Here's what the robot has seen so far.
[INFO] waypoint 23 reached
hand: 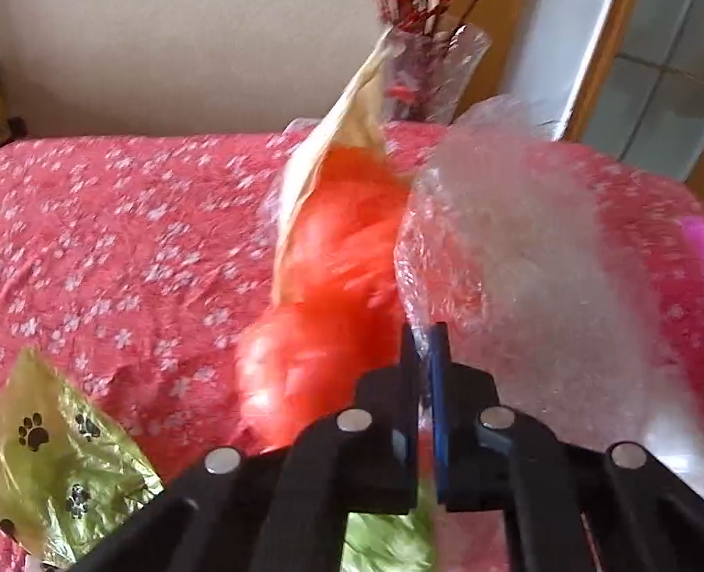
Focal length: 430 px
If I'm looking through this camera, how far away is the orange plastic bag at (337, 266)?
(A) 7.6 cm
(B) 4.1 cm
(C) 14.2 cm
(C)
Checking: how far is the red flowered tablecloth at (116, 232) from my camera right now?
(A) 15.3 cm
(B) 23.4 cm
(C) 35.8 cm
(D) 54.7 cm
(B)
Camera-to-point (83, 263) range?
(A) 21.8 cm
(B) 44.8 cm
(A)
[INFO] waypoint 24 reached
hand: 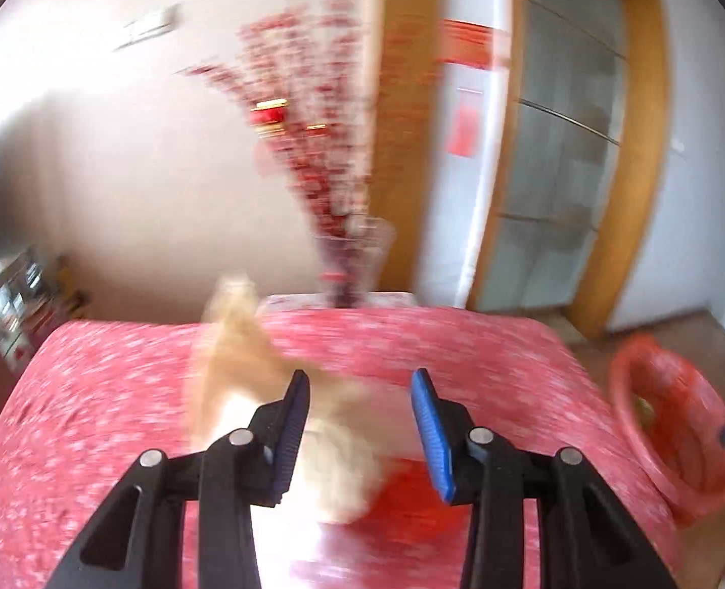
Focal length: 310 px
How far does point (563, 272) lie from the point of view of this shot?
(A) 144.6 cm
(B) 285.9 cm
(A)
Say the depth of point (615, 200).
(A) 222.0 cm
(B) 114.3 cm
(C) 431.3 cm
(B)
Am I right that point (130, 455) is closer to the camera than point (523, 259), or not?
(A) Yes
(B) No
(A)
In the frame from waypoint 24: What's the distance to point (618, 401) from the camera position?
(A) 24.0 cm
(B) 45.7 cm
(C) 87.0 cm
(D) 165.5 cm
(A)
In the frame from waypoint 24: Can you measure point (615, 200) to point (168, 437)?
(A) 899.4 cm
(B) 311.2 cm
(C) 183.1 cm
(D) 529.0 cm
(C)
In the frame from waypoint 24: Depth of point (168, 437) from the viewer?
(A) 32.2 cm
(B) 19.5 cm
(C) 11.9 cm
(B)
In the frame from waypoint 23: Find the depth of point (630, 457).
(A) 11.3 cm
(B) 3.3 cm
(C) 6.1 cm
(C)
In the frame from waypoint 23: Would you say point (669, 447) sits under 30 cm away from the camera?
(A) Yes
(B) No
(A)
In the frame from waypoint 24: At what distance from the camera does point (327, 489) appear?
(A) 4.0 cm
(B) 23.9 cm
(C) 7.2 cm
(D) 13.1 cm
(D)
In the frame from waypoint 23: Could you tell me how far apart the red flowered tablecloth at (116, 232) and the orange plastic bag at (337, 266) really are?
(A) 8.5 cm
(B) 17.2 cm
(B)
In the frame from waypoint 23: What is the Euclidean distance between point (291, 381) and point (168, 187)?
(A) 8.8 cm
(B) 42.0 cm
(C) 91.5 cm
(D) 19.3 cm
(D)
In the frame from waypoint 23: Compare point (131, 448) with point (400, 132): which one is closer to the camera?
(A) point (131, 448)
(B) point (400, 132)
(A)
